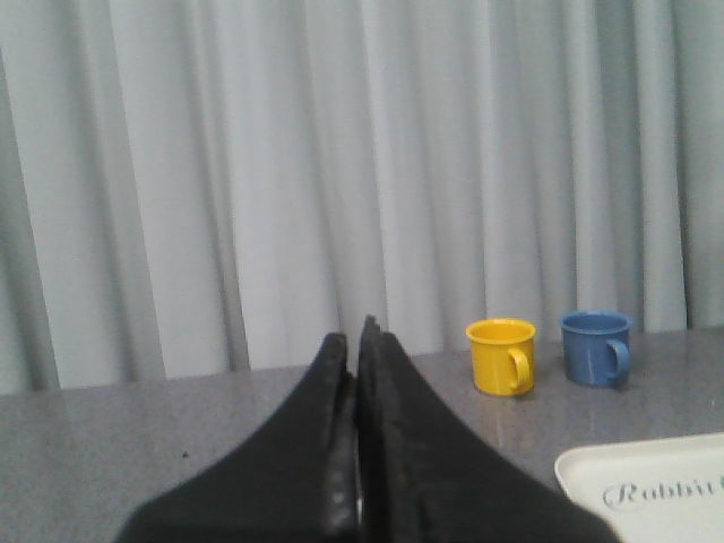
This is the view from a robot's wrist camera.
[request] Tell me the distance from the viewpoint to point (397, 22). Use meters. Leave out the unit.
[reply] 0.702
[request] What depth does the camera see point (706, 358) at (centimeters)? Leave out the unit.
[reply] 66.9
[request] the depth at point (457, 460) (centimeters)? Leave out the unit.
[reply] 7.1
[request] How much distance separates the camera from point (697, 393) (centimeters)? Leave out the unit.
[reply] 58.9
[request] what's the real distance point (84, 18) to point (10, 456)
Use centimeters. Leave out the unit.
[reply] 53.8
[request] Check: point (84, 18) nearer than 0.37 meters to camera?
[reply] No.
